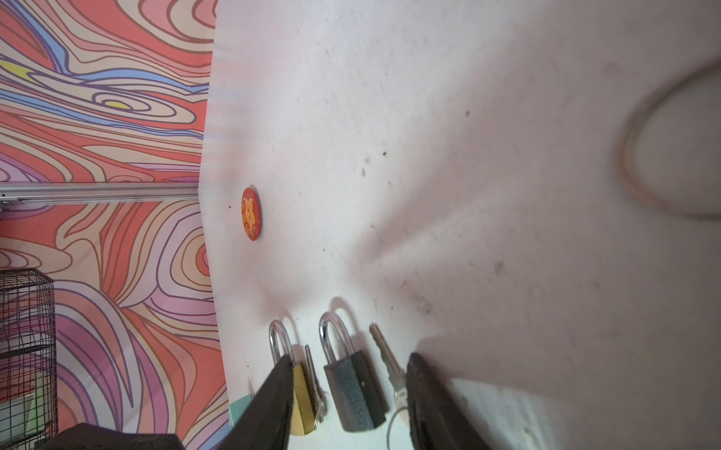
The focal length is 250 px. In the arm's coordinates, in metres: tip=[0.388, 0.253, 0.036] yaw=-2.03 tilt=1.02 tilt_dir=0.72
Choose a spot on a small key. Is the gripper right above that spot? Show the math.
Small key: pixel (396, 374)
Spot straight below the gripper: (389, 345)
Offset right in the image ~ 0.005 m
Offset up in the image ~ -0.010 m
Image right, in the arm's axes = (cos(yaw), sin(yaw)) = (cos(-2.03), sin(-2.03)) = (-0.443, -0.896)
Image up, in the arm's axes = (-sin(yaw), cos(yaw)) = (0.896, -0.443)
Move = offset right * image right + offset up * image up = 0.005 * (-0.443, -0.896) + (-0.010) * (0.896, -0.443) = (-0.011, 0.000) m
New position = tip + move = (0.388, 0.253) + (-0.011, 0.000) = (0.377, 0.253) m
Distance to move = sqrt((-0.011)**2 + 0.000**2) = 0.011 m
Lined up (within 0.02 m)? 0.011 < 0.02, so yes
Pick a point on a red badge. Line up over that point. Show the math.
Red badge: pixel (249, 203)
Spot straight below the gripper: (389, 345)
Offset right in the image ~ -0.186 m
Offset up in the image ~ 0.049 m
Image right, in the arm's axes = (cos(yaw), sin(yaw)) = (cos(-2.03), sin(-2.03)) = (-0.443, -0.896)
Image up, in the arm's axes = (-sin(yaw), cos(yaw)) = (0.896, -0.443)
Move = offset right * image right + offset up * image up = -0.186 * (-0.443, -0.896) + 0.049 * (0.896, -0.443) = (0.126, 0.145) m
New position = tip + move = (0.388, 0.253) + (0.126, 0.145) = (0.514, 0.398) m
Distance to move = sqrt(0.126**2 + 0.145**2) = 0.192 m
Lined up before moving (within 0.02 m)? 0.192 >= 0.02, so no
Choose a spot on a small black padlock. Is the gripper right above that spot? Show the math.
Small black padlock: pixel (351, 380)
Spot straight below the gripper: (389, 345)
Offset right in the image ~ -0.012 m
Offset up in the image ~ -0.018 m
Image right, in the arm's axes = (cos(yaw), sin(yaw)) = (cos(-2.03), sin(-2.03)) = (-0.443, -0.896)
Image up, in the arm's axes = (-sin(yaw), cos(yaw)) = (0.896, -0.443)
Move = offset right * image right + offset up * image up = -0.012 * (-0.443, -0.896) + (-0.018) * (0.896, -0.443) = (-0.011, 0.019) m
New position = tip + move = (0.388, 0.253) + (-0.011, 0.019) = (0.377, 0.272) m
Distance to move = sqrt((-0.011)**2 + 0.019**2) = 0.022 m
Lined up (within 0.02 m)? 0.022 >= 0.02, so no
